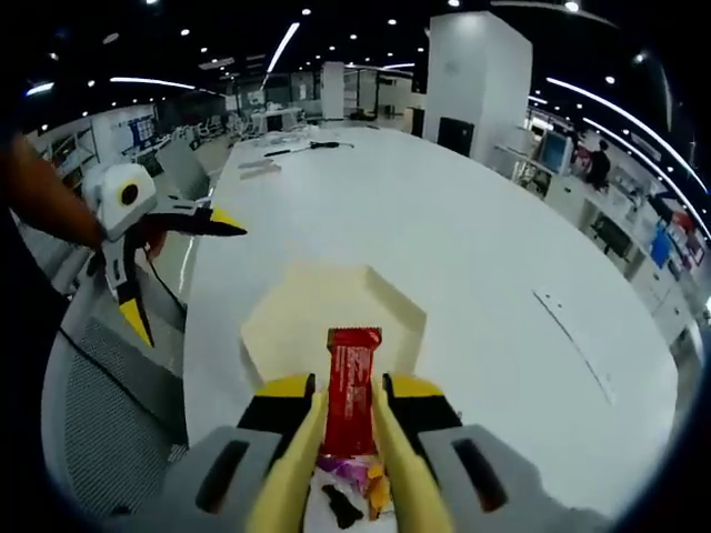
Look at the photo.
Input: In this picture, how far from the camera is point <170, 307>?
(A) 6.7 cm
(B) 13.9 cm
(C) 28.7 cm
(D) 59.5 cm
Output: C
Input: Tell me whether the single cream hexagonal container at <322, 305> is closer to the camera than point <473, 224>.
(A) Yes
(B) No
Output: A
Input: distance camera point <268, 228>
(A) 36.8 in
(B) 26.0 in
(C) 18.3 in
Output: C
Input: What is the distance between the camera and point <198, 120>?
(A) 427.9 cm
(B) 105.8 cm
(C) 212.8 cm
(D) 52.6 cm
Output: A
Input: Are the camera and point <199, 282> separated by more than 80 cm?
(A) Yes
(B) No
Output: B
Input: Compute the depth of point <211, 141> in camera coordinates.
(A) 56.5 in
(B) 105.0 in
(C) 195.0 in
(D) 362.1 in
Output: C
